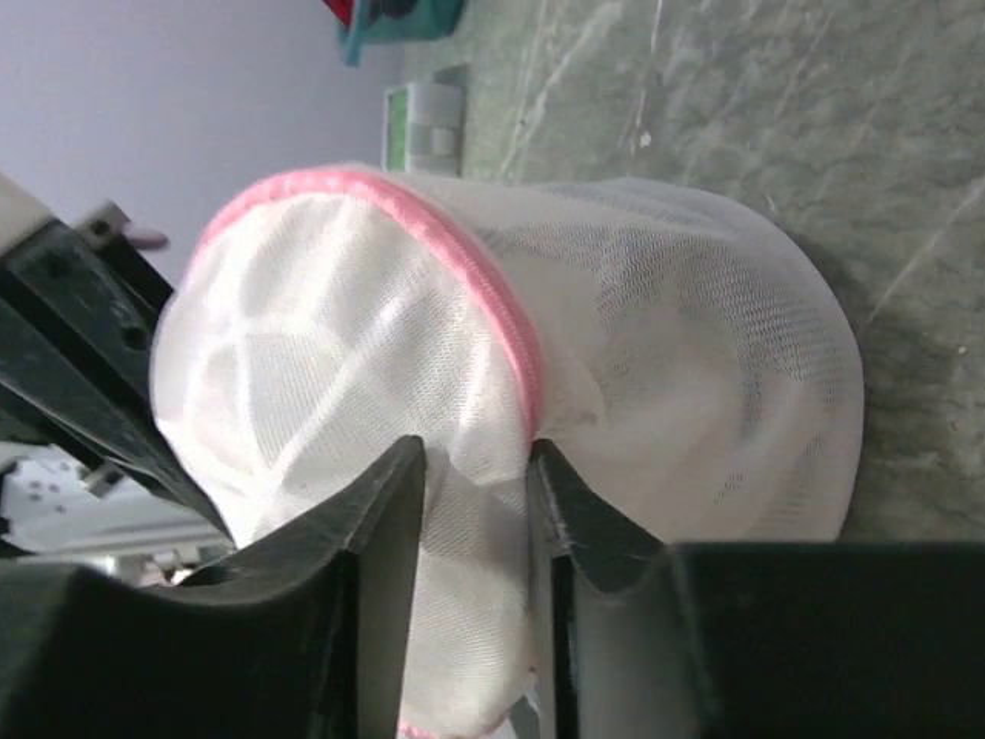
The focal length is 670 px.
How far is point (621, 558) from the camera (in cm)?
7.8
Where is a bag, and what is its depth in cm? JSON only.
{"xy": [602, 316], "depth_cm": 15.2}
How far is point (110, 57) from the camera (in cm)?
64.2
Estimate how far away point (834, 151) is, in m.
0.197
